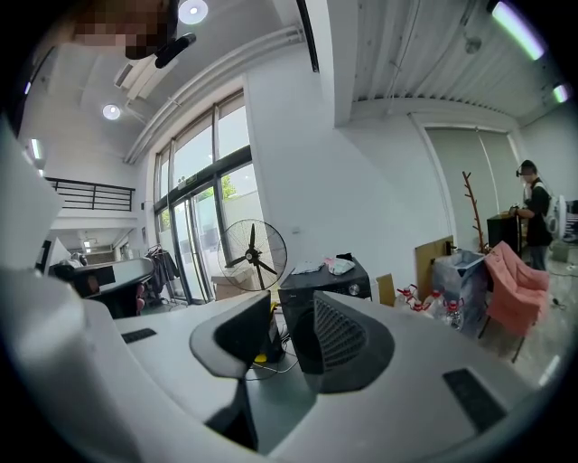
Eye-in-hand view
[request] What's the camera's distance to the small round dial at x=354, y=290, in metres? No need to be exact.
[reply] ~0.84 metres
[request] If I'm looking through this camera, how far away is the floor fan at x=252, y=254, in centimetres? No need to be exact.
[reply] ~164 centimetres
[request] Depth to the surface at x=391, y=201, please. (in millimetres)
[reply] ~1572 millimetres
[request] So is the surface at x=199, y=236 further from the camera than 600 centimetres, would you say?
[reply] No
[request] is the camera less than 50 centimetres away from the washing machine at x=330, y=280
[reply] No
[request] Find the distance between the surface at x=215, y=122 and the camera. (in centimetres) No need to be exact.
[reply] ~271 centimetres
